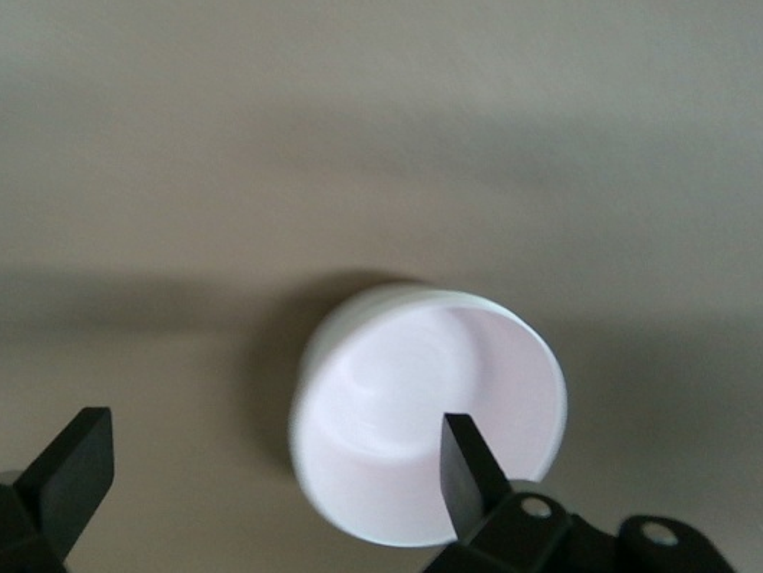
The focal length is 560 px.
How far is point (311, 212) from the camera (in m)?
0.25
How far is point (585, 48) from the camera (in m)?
0.25
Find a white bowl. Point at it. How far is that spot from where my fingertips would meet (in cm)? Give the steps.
Where the fingertips would meet: pixel (277, 444), depth ≈ 16.4 cm
White bowl: pixel (405, 356), depth ≈ 25.4 cm
Ahead = object depth - fingertip depth = 25.4 - 16.4 = 9.0 cm
Right of the fingertips ≈ 5.3 cm
Down from the fingertips ≈ -0.6 cm
Total distance = √(ahead² + right² + down²) = √(9.0² + 5.3² + (-0.6)²) = 10.5 cm
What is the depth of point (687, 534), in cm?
9.4
